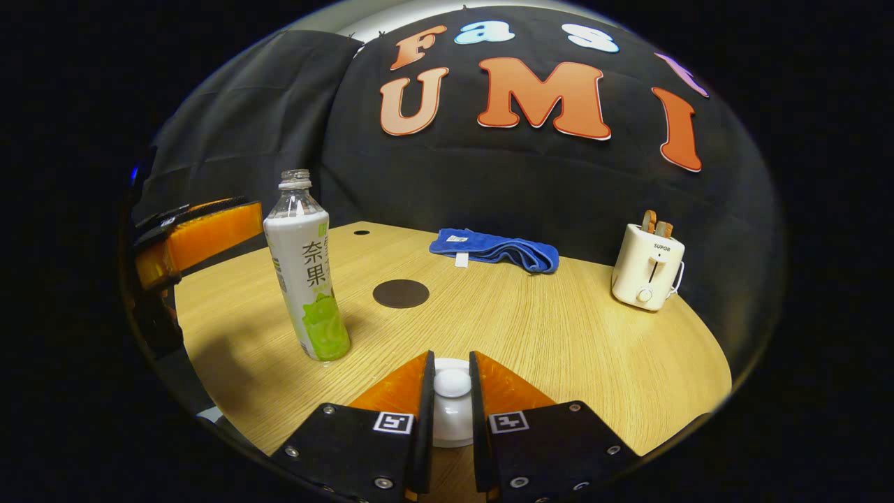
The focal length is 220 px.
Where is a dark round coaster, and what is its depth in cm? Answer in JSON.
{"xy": [399, 294], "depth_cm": 35.0}
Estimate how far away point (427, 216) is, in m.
0.706
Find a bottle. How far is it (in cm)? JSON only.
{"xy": [296, 222], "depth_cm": 13.3}
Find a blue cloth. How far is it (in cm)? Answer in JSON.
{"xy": [489, 249], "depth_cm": 51.6}
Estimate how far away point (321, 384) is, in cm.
16.0
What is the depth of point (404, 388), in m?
0.099
